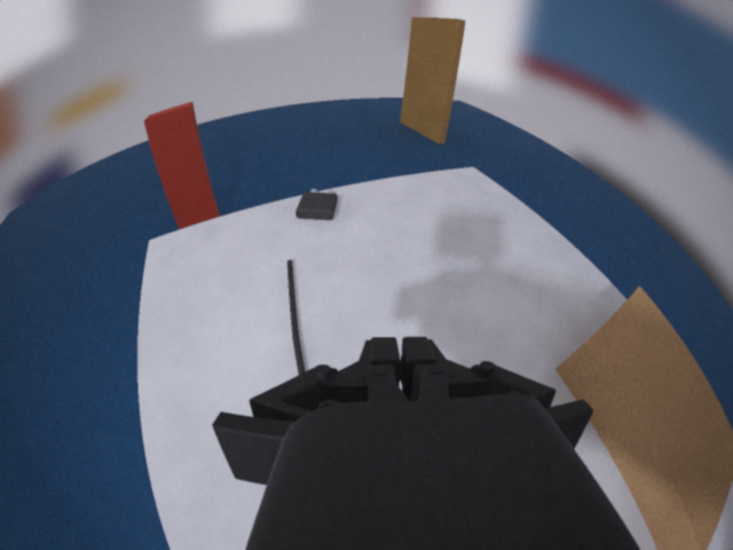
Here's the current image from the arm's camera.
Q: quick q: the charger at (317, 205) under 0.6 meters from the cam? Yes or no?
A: Yes
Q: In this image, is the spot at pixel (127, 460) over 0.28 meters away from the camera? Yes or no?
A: Yes
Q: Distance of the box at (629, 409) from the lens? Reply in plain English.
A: That's 0.13 meters.
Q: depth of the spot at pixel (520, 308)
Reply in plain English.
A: The depth is 0.25 meters.
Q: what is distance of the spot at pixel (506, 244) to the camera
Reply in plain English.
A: Roughly 0.31 meters.
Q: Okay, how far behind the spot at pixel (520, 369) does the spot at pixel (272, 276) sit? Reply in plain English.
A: Approximately 0.05 meters.
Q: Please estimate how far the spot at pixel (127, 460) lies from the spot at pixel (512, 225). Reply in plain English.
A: It comes to 1.38 meters.
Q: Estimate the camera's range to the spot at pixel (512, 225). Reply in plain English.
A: That's 0.34 meters.
